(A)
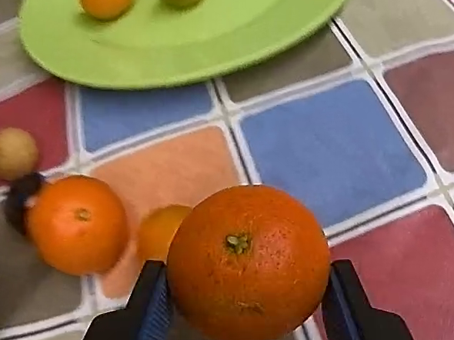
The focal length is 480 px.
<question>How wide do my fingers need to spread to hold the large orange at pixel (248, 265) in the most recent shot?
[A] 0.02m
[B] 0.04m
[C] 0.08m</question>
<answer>[B] 0.04m</answer>
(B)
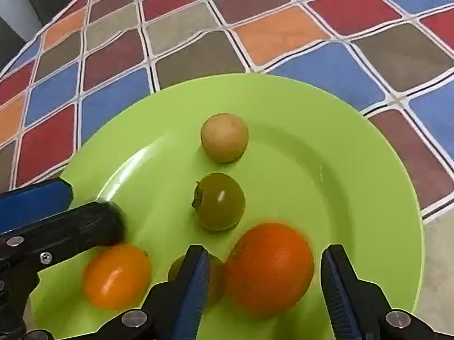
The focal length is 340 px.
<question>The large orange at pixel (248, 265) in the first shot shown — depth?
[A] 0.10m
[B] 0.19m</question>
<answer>[A] 0.10m</answer>
